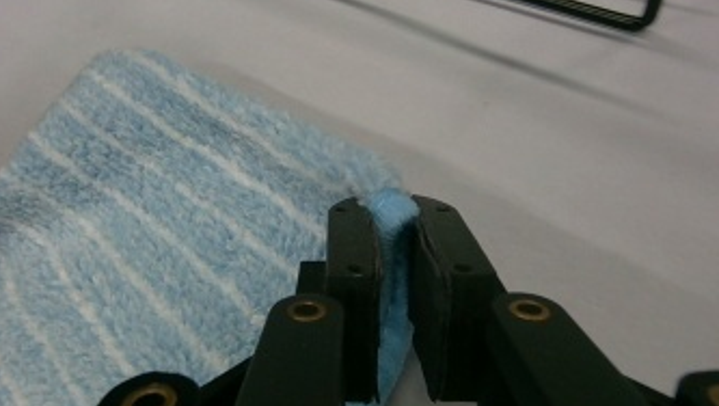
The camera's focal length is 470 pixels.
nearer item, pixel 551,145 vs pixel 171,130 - Pixel 551,145.
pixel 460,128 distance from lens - 14.3 cm.
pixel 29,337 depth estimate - 13.9 cm.
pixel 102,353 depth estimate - 12.4 cm.
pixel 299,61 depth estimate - 18.0 cm.
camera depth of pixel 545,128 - 13.5 cm.
